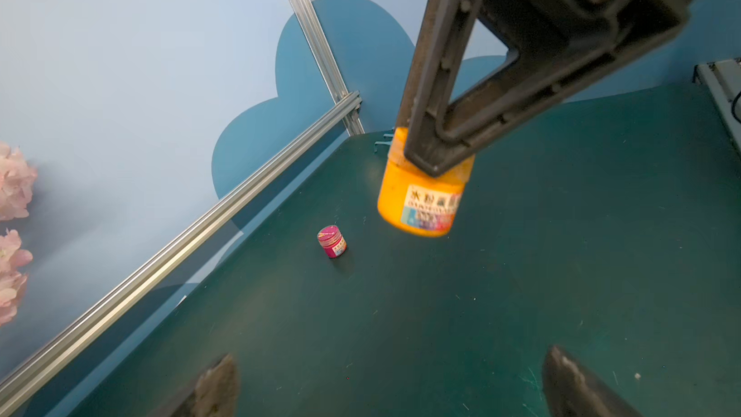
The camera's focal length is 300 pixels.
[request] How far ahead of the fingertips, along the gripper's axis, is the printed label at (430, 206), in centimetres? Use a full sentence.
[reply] The along-axis distance from the fingertips to the printed label at (430, 206) works out to 2.0 cm.
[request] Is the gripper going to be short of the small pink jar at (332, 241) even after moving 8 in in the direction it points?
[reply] Yes.
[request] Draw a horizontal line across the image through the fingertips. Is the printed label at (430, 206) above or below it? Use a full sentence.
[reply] In the image, the printed label at (430, 206) is above the fingertips.
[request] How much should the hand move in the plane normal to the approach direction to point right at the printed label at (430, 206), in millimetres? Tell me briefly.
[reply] You'd move 14 mm right and 38 mm up.
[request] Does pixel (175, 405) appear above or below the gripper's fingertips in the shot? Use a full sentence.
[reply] In the shot, pixel (175, 405) is below the gripper's fingertips.
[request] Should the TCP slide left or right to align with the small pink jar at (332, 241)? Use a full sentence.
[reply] The lateral correction needed for the small pink jar at (332, 241) is to the left.
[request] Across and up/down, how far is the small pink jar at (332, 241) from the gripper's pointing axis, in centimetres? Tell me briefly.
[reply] You'd move 7.7 cm left and 17.6 cm down.
